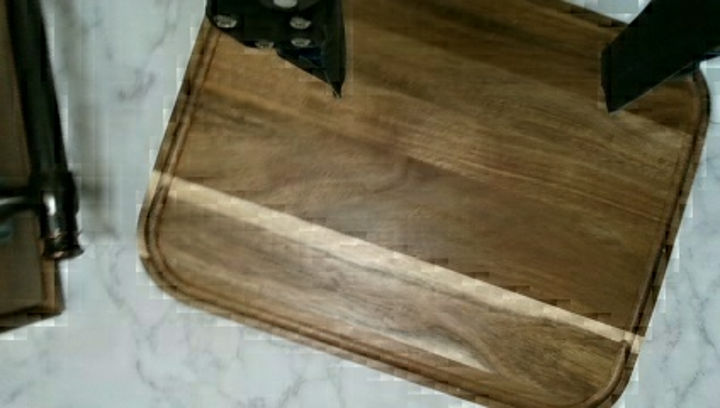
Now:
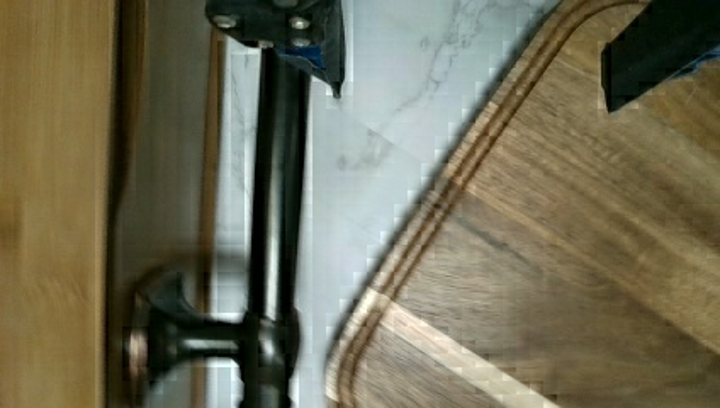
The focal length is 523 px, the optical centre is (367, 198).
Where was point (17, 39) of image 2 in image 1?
out of view
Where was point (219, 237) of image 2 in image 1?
hidden
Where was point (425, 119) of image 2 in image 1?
[172, 51]
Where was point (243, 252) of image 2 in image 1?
hidden
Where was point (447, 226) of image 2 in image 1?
[198, 116]
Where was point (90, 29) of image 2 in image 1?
out of view
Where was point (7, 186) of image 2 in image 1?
out of view
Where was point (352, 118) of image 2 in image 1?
[122, 62]
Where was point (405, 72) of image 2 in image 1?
[150, 23]
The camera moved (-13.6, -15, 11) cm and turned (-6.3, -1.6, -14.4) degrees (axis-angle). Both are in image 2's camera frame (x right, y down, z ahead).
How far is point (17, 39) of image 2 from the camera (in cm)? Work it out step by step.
Match in image 1: out of view, so can't triangulate
Depth: about 16.5 cm
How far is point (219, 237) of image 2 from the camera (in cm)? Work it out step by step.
Match in image 1: hidden, so can't triangulate
Depth: about 29.5 cm
